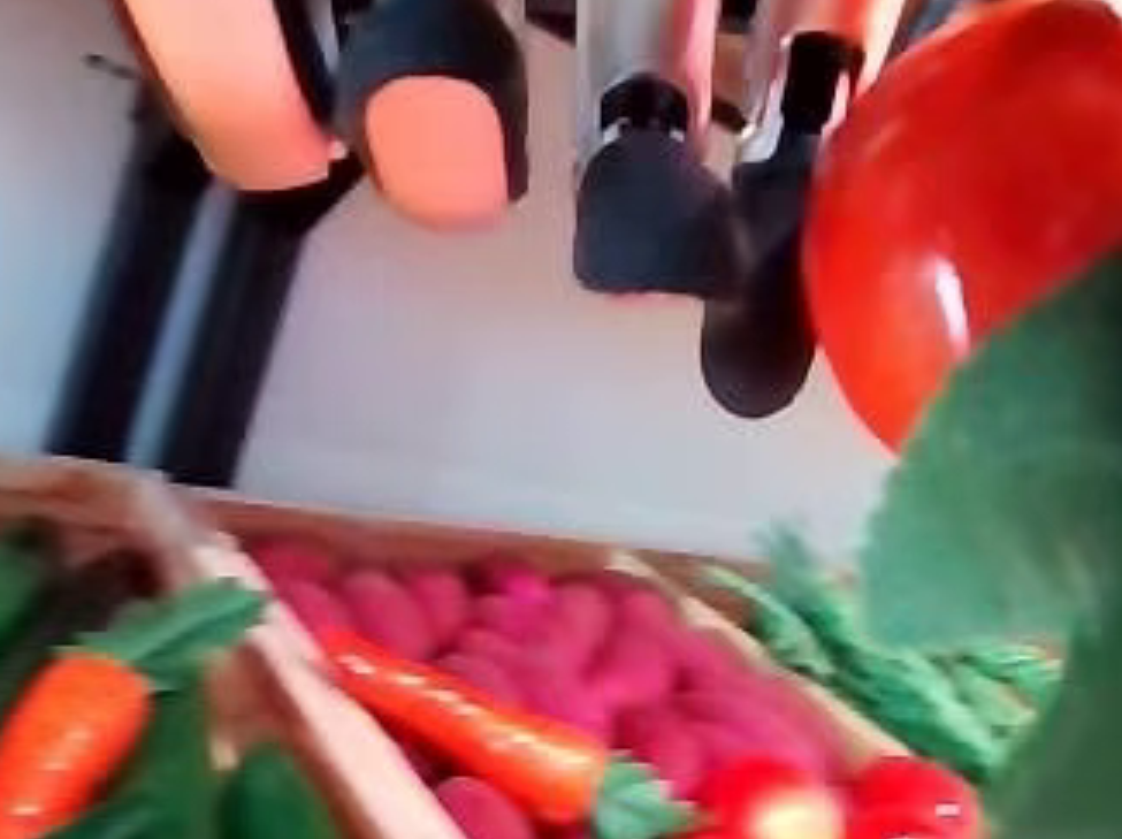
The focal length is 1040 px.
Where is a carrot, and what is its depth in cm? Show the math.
Location: (554, 768)
Endpoints: (322, 637), (665, 836)
Span in the image = sqrt((665 - 322)^2 + (836 - 637)^2) = 397 px
Real span: about 18.3 cm
Depth = focal length * real span / span in the image = 1040 * 18.3 / 397 = 47.9 cm
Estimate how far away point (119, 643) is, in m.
0.410
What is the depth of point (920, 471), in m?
0.084
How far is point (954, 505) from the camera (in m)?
0.081
